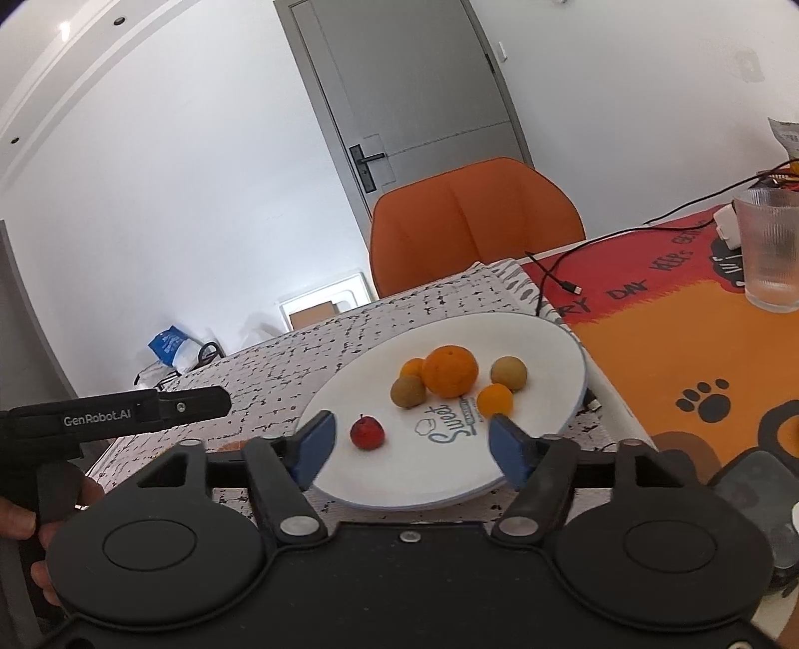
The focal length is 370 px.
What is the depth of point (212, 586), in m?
0.038
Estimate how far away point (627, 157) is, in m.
0.818
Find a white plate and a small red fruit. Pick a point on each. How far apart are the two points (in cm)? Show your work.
White plate: pixel (545, 345), depth ≈ 25.7 cm
Small red fruit: pixel (367, 432), depth ≈ 25.4 cm
Offset in the image plane ≈ 14.1 cm
Depth offset = 25.7 - 25.4 = 0.3 cm
Distance = √(offset in the image plane² + depth offset²) = √(14.1² + 0.3²) = 14.1 cm
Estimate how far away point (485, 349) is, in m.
0.304
